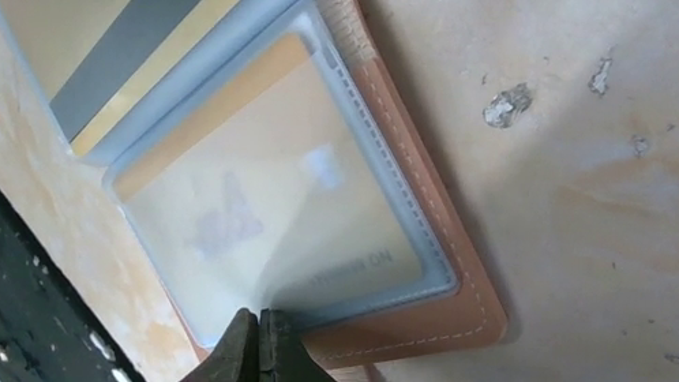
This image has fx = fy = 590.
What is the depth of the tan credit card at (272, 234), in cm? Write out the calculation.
True size ~ 5.5 cm
Edges: (203, 105), (312, 310)
Size in the image = sqrt((312 - 203)**2 + (310 - 105)**2) = 232 px
Depth = focal length * true size / size in the image = 590 * 5.5 / 232 = 14.0 cm
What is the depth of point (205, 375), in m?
0.098
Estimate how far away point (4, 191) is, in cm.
25.3
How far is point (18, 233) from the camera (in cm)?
25.3
